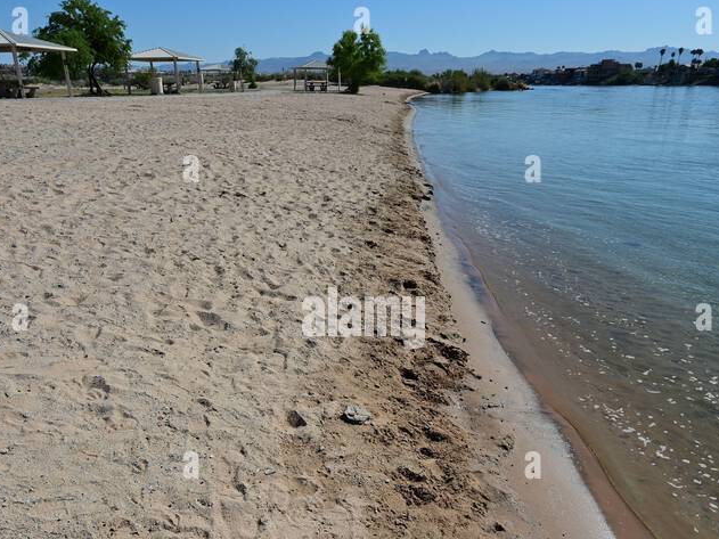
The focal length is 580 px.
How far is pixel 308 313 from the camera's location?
7055 millimetres

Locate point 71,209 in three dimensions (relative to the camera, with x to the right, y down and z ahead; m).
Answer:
(-4.52, -0.86, 9.41)

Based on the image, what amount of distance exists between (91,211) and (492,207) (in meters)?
11.4

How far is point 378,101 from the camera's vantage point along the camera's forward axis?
5464cm

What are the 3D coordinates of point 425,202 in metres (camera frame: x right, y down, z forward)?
(1.86, -1.71, 16.61)

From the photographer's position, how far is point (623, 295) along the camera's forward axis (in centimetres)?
1027

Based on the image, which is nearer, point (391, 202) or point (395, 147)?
point (391, 202)

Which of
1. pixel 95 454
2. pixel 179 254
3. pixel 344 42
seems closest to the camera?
pixel 95 454

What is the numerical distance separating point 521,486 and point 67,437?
151 inches

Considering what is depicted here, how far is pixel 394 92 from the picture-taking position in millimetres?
79779

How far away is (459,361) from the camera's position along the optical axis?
713 cm

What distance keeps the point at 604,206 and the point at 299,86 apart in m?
60.1

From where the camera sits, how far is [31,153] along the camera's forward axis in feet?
43.5

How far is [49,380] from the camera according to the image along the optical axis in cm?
481

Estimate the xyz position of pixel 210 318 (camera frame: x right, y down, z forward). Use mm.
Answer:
(-1651, 587, 6412)

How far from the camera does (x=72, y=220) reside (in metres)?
8.87

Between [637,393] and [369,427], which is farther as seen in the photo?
[637,393]

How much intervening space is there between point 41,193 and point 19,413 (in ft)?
22.0

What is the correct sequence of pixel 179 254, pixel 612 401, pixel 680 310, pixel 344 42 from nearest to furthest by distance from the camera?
pixel 612 401, pixel 179 254, pixel 680 310, pixel 344 42

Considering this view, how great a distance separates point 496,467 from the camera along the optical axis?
5.20 meters

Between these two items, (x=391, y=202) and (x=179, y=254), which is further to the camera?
(x=391, y=202)

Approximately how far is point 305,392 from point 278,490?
1.44 metres

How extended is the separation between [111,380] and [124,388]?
0.58 feet
